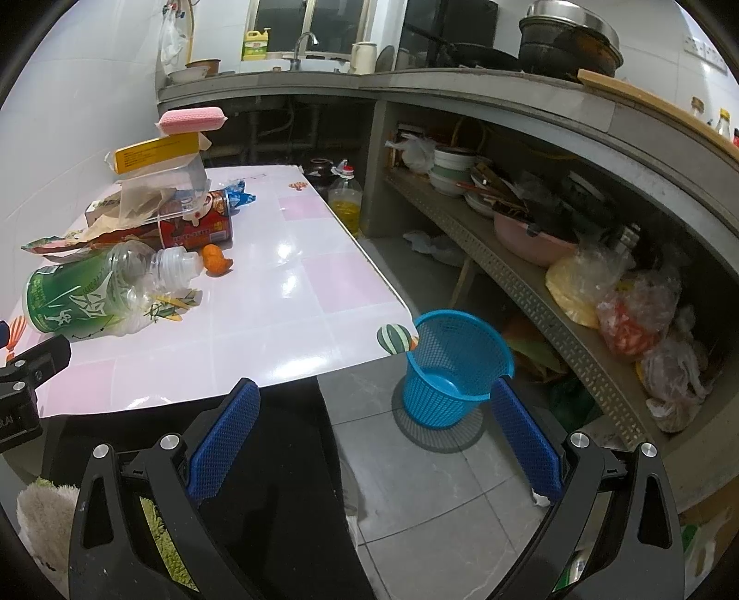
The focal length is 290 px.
| farther from camera (pixel (593,432) vs pixel (251,105)) | pixel (251,105) |
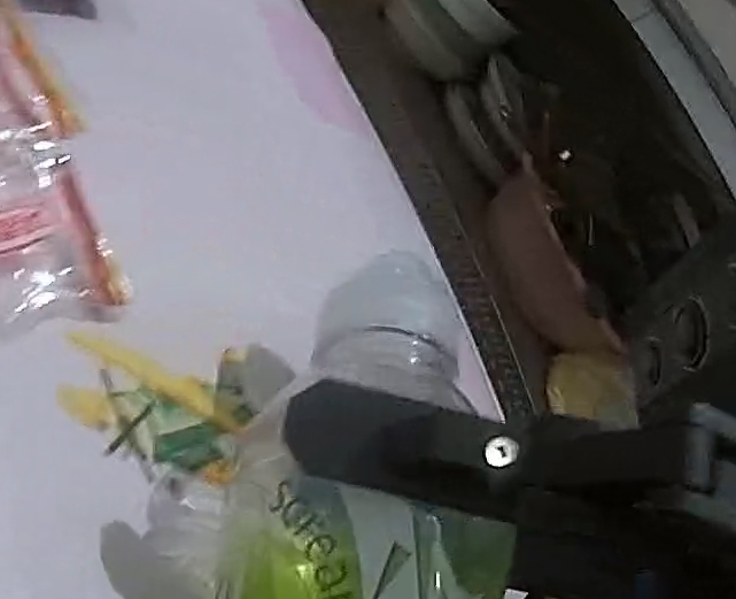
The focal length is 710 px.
| farther from camera (pixel (103,469) vs pixel (196,196)) | pixel (196,196) |
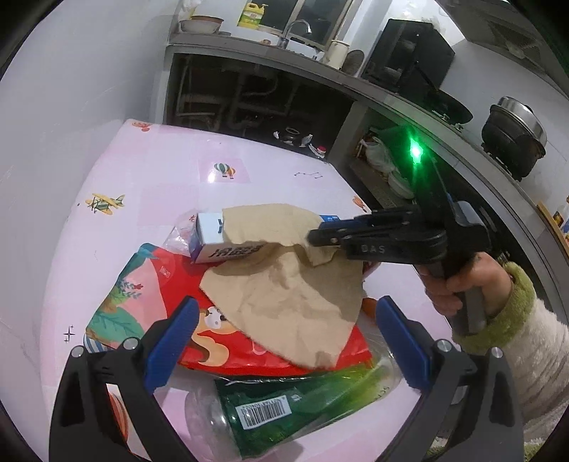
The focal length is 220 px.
| farther from camera (pixel (455,298) vs pixel (379,173)) | pixel (379,173) |
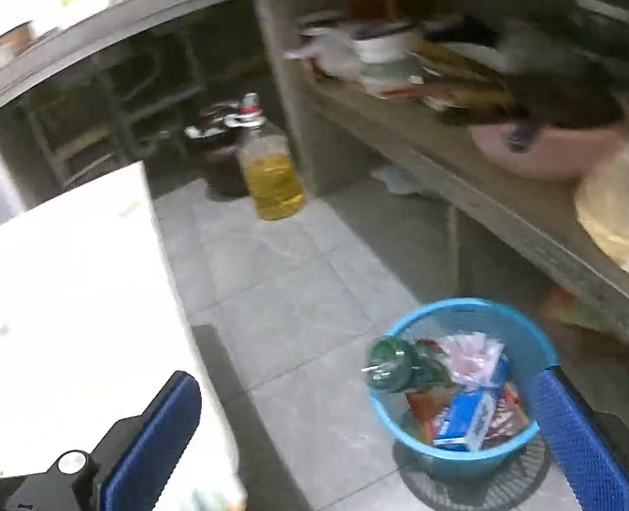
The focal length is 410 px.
| farther from camera (pixel (357,227) vs pixel (444,137)) | pixel (357,227) |
